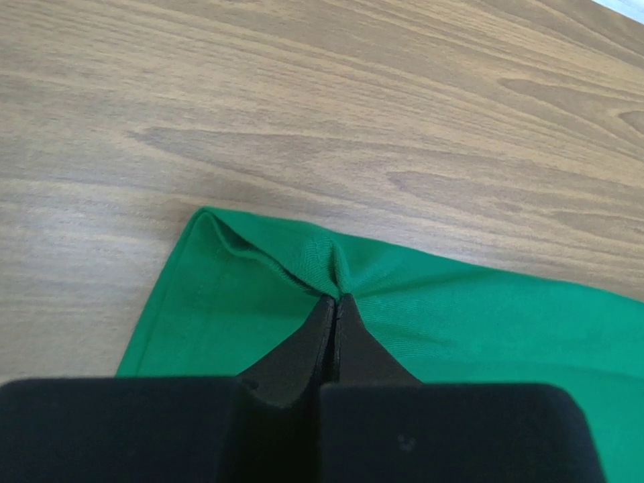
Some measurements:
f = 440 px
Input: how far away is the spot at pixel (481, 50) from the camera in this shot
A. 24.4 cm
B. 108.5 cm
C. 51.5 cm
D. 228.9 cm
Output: A
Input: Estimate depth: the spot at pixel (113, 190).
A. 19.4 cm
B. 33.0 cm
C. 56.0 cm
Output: A
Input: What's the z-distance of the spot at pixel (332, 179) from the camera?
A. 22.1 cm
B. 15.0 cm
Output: A
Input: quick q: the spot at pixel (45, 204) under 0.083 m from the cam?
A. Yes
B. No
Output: B
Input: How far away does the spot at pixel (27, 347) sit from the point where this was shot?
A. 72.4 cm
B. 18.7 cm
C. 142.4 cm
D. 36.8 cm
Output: B
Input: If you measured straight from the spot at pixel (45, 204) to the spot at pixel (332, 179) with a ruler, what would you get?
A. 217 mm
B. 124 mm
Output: B
